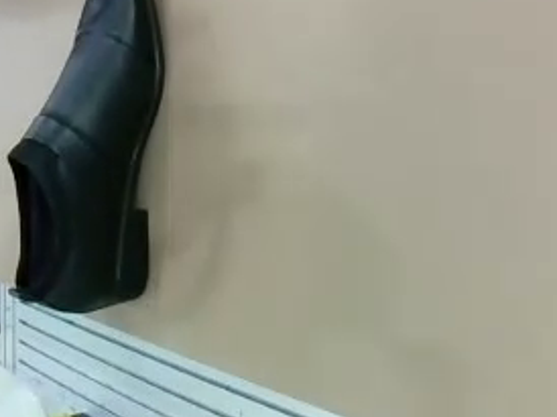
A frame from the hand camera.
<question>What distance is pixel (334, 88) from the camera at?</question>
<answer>43.3 centimetres.</answer>
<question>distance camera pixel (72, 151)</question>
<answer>49.5 centimetres.</answer>
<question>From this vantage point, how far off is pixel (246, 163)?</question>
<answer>48.5 centimetres.</answer>
